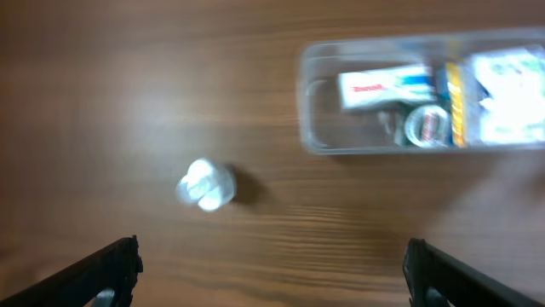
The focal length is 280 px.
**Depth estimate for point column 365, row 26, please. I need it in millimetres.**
~419 mm

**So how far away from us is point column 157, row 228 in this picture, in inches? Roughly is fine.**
~16 in

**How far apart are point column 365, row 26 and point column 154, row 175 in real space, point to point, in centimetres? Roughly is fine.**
~39 cm

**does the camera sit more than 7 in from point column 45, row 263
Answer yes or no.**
yes

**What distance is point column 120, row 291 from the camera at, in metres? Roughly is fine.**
~0.09 m

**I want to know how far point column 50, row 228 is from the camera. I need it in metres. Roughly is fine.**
~0.42 m

